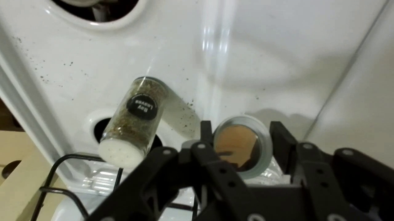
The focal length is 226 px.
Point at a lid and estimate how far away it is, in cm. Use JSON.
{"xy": [245, 148], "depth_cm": 17.0}
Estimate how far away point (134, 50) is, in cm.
22.1
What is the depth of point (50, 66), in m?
0.252
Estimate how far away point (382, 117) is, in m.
0.226
